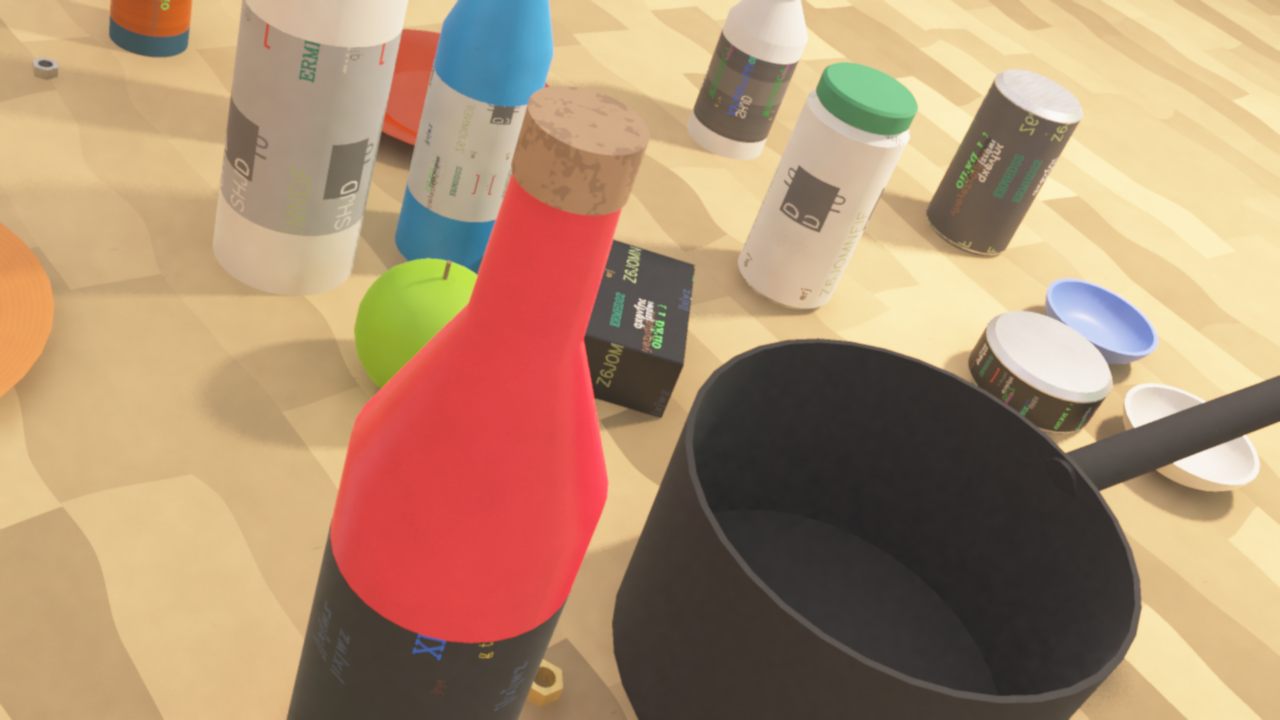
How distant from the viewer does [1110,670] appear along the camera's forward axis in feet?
1.629

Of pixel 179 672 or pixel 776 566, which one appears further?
pixel 776 566

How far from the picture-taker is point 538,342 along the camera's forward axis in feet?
1.092

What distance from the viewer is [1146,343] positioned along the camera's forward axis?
2.957ft

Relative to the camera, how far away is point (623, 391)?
703 millimetres

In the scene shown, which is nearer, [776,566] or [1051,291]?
[776,566]

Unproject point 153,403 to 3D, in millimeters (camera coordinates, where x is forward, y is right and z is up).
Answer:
(611, -227, -20)

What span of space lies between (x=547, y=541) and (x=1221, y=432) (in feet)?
1.341

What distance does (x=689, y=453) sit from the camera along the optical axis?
0.519 m

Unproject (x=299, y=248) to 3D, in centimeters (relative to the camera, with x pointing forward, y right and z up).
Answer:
(68.0, -17.7, 5.8)

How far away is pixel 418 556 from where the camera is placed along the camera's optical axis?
1.158 ft

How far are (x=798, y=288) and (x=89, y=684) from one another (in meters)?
0.475

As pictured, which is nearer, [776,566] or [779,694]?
[779,694]

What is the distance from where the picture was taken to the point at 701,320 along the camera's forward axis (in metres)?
0.795

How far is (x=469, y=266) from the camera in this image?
2.468 ft

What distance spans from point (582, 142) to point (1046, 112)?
0.665m

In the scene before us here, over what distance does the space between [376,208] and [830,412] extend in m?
0.311
